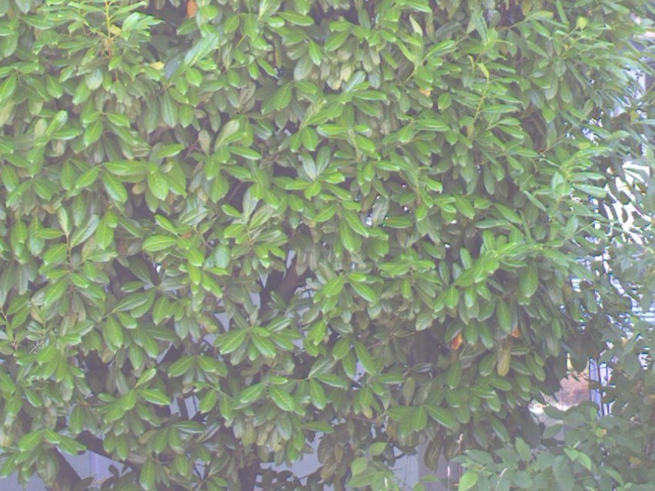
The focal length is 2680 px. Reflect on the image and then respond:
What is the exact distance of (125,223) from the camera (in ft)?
26.9

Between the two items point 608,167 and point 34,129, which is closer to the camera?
point 34,129

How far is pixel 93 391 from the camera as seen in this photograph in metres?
8.32

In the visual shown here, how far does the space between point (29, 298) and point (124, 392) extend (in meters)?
0.49

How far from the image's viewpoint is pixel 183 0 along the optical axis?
26.8 ft

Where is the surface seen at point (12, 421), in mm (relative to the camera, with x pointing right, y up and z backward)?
(-980, -546, -8420)

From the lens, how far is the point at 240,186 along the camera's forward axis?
8234mm

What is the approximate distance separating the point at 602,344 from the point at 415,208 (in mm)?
1204

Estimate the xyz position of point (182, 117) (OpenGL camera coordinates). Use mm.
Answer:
(-437, 382, -8116)

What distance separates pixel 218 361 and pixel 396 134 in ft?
3.01

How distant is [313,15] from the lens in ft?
26.9

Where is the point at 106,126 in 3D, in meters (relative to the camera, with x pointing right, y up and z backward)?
(-0.66, 0.35, -8.03)

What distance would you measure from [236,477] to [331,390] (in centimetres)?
47

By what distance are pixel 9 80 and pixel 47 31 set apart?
7.2 inches

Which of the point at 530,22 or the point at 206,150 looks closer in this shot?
the point at 206,150

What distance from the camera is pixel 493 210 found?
28.2 feet

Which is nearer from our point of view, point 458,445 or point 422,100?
point 422,100

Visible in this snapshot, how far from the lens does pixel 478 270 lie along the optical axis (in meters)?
8.70

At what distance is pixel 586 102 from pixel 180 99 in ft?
4.80

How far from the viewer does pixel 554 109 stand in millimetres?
8745

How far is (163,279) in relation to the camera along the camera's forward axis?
840 cm
